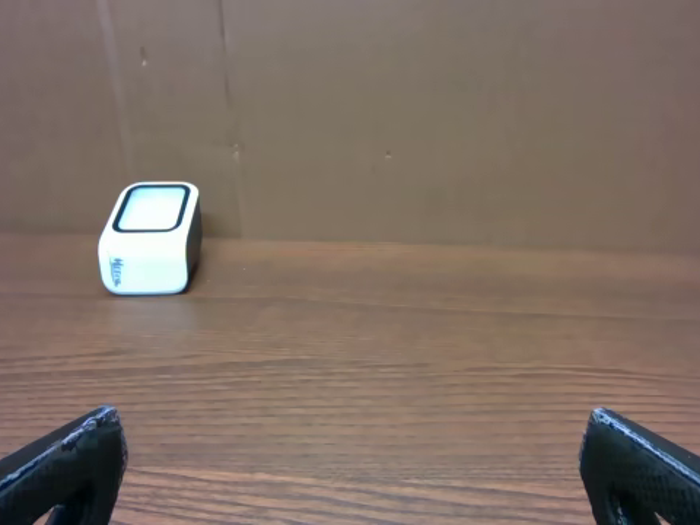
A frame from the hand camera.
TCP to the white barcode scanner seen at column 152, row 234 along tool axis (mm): 384
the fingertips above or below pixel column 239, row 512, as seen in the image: above
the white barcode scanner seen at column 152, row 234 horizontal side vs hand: left
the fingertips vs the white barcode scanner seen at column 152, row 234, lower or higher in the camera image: lower
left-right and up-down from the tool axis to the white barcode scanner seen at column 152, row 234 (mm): left by 208, then down by 107
